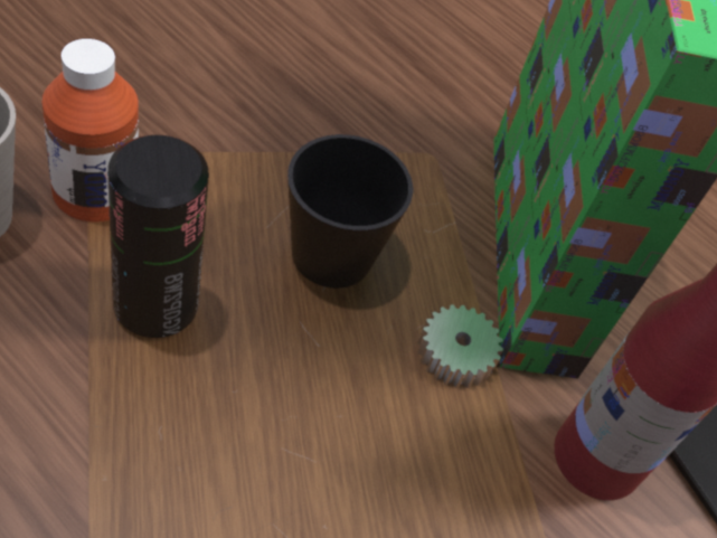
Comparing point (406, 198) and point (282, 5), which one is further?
point (282, 5)

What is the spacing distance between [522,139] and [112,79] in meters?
0.281

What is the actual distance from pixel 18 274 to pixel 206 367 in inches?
5.35

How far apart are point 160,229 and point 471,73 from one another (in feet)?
1.278

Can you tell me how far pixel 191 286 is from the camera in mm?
583

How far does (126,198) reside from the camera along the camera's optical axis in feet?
1.662

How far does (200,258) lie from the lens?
575 mm

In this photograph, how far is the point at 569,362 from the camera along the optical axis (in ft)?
2.076

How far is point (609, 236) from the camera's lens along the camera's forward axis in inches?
20.85

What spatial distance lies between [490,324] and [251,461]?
0.599ft

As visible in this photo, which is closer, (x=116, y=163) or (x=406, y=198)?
(x=116, y=163)

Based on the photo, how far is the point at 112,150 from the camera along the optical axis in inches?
23.91

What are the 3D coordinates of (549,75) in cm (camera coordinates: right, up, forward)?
(12.7, 12.8, 63.4)

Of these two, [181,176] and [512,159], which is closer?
[181,176]

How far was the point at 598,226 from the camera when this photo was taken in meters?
0.523

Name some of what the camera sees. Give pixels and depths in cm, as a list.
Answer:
- cup (343, 196): 66.9 cm
- box (622, 126): 48.0 cm
- gear (460, 346): 62.5 cm
- bottle (678, 361): 48.5 cm

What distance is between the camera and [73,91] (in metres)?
0.581

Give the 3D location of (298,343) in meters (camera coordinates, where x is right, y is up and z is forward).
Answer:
(-0.039, -0.048, 0.626)
